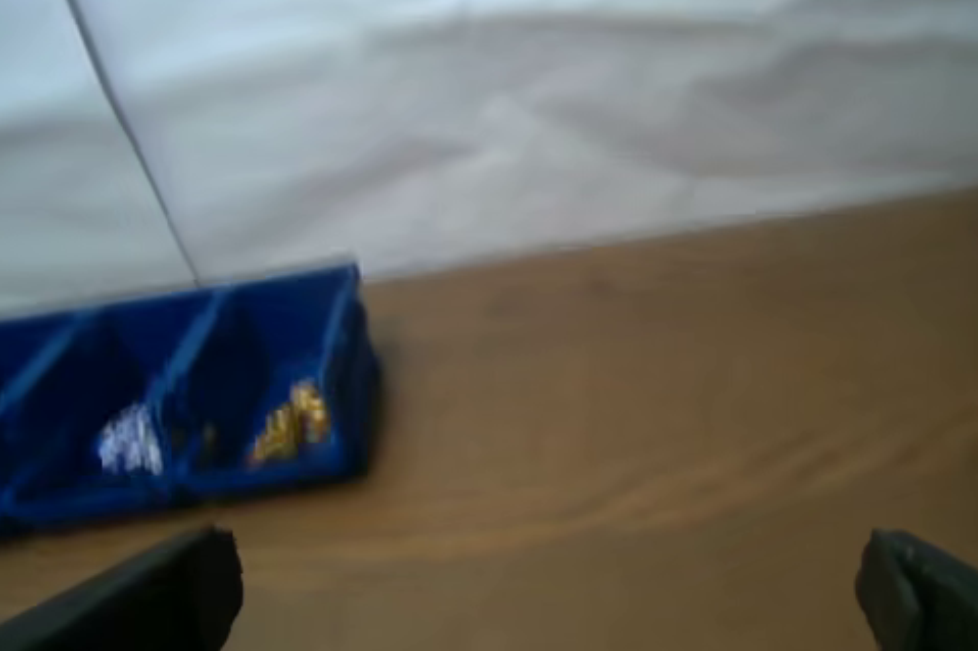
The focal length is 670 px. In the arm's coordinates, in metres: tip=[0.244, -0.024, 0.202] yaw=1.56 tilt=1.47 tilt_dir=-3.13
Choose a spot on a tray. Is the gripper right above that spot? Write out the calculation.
Tray: at (358, 390)
Spot straight below the gripper: below the picture
Gap right in the picture ≈ -0.160 m
Gap up in the picture ≈ 0.271 m
Picture right, in the arm's axes = (cos(yaw), sin(yaw)) = (cos(1.56), sin(1.56)) = (0.011, 1.000)
Picture up, in the arm's axes = (-sin(yaw), cos(yaw)) = (-1.000, 0.011)
Move = gap right * picture right + gap up * picture up = -0.160 * (0.011, 1.000) + 0.271 * (-1.000, 0.011) = (-0.273, -0.157) m
Goal = tip + move = (0.244, -0.024) + (-0.273, -0.157) = (-0.029, -0.181) m
Distance to move = sqrt((-0.273)^2 + (-0.157)^2) = 0.315 m
Lined up (within 0.02 m)? 0.315 >= 0.02, so no
